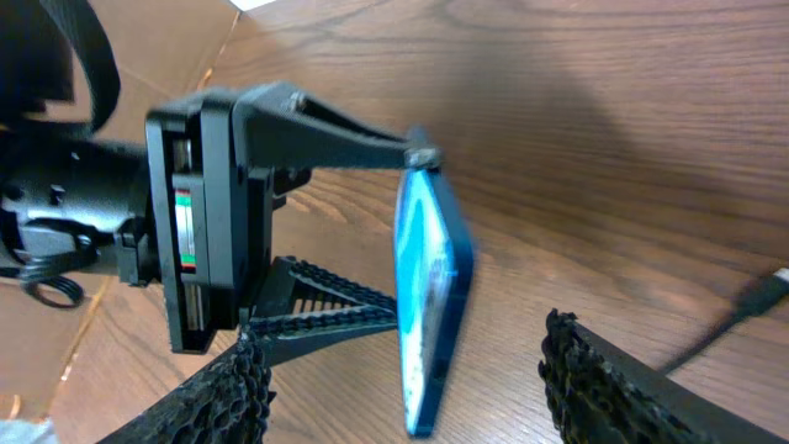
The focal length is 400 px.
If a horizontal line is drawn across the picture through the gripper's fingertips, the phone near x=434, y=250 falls above it.
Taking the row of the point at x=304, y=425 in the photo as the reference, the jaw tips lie above it.
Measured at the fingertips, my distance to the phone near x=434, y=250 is 3.7 cm.
